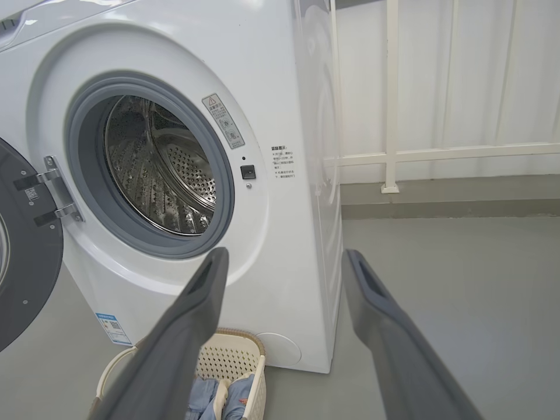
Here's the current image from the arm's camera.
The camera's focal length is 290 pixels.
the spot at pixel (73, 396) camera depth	24in.
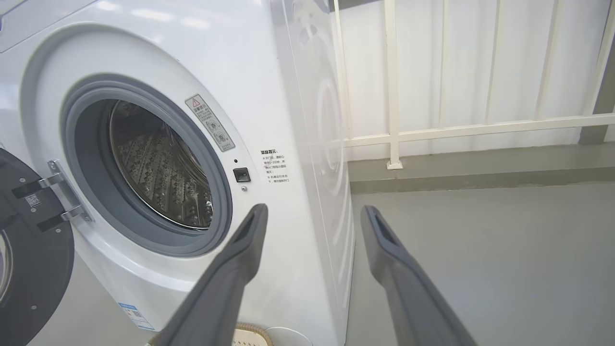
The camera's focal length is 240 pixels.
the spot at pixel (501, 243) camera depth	28in.
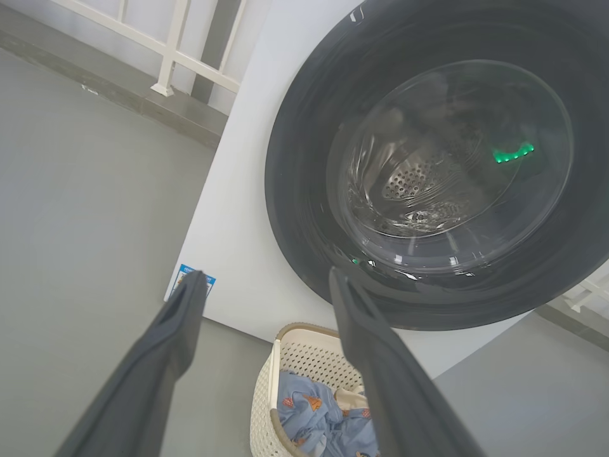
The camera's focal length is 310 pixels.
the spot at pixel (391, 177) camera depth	18in.
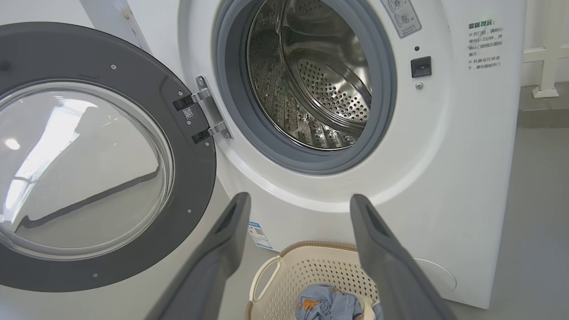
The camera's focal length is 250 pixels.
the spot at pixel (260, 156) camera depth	21in.
